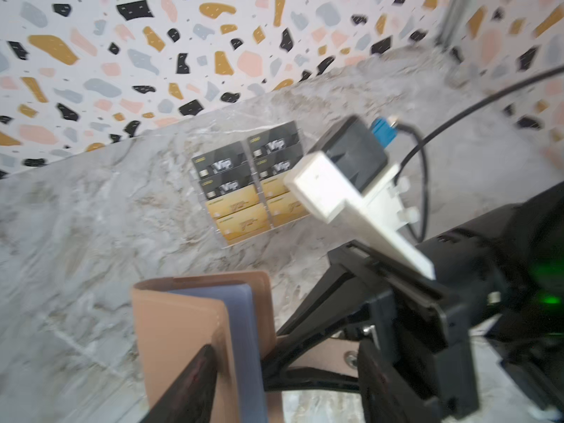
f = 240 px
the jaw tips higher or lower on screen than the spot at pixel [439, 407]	higher
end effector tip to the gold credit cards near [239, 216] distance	330 mm
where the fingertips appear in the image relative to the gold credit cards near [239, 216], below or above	below
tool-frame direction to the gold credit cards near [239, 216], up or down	down
